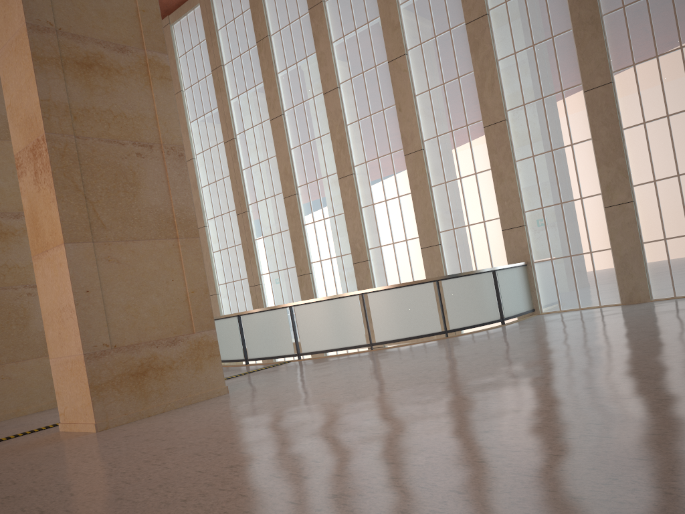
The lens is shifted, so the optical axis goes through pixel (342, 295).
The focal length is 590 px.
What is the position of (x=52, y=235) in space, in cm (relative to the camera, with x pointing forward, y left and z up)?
(1114, 546, 113)

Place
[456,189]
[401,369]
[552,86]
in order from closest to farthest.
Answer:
[401,369] < [552,86] < [456,189]

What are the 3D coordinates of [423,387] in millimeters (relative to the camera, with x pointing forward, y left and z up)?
(9571, -1314, -1476)

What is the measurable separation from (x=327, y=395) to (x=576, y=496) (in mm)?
6570

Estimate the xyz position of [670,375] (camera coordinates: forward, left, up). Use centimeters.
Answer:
(731, -405, -99)

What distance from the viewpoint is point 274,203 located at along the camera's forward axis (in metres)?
26.8

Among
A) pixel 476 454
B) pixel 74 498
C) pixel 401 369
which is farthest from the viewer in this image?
pixel 401 369

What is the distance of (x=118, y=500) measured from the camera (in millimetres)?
6078

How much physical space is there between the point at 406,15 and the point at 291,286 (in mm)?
11984

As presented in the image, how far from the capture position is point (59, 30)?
449 inches

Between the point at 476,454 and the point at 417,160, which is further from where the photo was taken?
the point at 417,160

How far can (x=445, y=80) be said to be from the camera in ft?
67.8

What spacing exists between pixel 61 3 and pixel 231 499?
34.9ft

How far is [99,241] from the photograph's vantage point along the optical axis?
11427 mm

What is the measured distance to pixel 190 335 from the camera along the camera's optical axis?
12651 mm

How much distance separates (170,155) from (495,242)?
1159 cm

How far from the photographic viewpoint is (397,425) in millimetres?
7233

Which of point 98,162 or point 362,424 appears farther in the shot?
point 98,162

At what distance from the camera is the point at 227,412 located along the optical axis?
34.5ft

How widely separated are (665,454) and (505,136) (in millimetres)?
16291

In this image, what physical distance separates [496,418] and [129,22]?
11.2 m

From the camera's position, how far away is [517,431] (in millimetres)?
6033

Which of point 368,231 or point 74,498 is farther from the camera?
point 368,231
